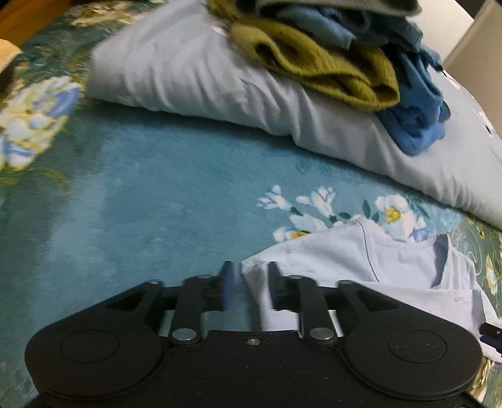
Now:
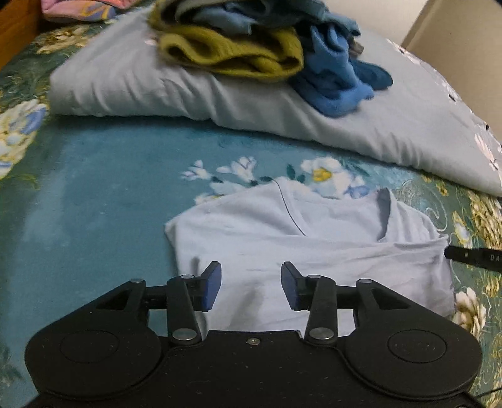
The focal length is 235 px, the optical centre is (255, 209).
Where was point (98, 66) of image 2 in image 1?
[157, 49]
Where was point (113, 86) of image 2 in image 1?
[179, 78]
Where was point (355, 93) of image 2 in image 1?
[433, 132]
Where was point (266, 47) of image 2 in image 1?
[357, 66]
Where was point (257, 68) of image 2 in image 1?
[349, 90]
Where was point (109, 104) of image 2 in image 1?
[170, 98]
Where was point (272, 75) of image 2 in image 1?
[368, 103]
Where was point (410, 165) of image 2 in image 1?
[460, 207]
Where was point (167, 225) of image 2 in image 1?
[245, 265]
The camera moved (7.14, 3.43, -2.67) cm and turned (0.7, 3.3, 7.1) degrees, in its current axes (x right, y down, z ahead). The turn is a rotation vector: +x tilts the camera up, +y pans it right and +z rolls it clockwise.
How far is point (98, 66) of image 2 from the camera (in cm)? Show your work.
Match in image 1: (157, 49)
Lens distortion: too large to triangulate
Depth by eye ≈ 21.5 cm
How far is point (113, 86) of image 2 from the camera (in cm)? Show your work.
Match in image 1: (179, 78)
Lens distortion: too large to triangulate
Depth by eye ≈ 21.7 cm
